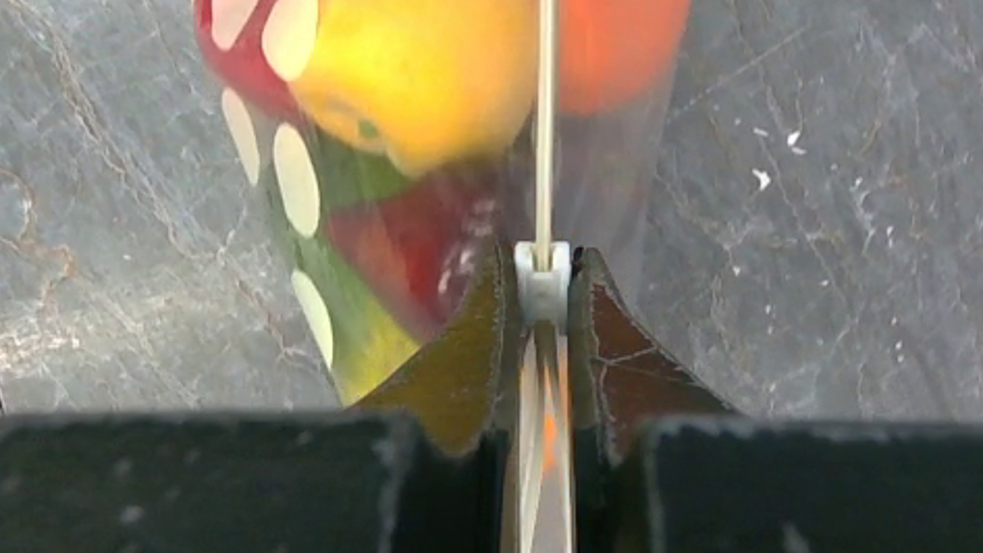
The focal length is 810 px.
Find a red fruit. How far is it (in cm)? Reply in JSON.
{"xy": [414, 246], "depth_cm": 18.8}
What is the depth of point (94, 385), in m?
0.34
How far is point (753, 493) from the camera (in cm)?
3.2
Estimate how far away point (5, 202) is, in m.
0.33
